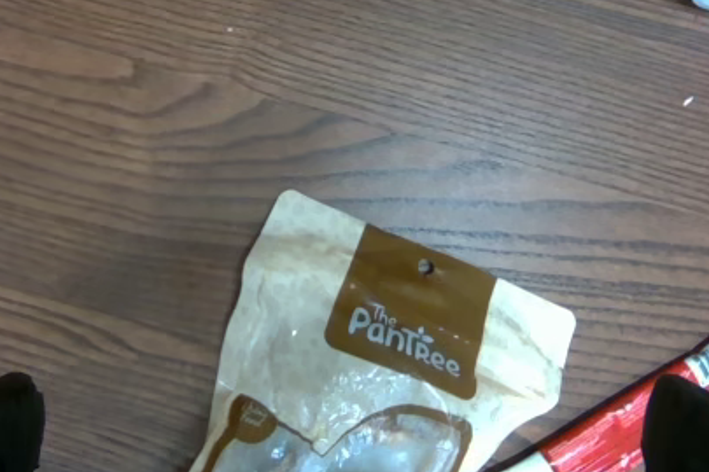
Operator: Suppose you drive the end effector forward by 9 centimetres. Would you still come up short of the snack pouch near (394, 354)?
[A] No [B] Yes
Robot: [B]
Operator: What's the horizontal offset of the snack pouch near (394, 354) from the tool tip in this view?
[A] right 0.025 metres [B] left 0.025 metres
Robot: [A]
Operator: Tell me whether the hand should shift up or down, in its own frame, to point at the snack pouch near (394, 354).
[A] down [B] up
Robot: [A]
